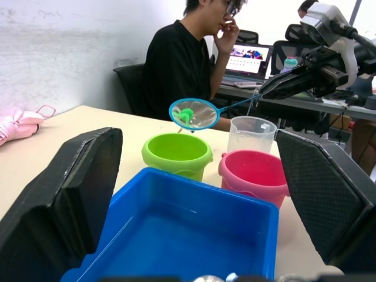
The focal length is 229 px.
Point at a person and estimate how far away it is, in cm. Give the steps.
Pixel: (183, 65)
Opposite edges: (151, 42), (226, 68)
Size in pixels = √((226 − 151)² + (68 − 42)²) = 79 px
True size ≈ 32.7 cm
Depth = focal length × true size ÷ size in pixels = 229 × 32.7 ÷ 79 = 94.8 cm
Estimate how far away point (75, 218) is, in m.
0.063
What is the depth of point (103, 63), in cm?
88.5
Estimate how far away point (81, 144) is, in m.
0.072
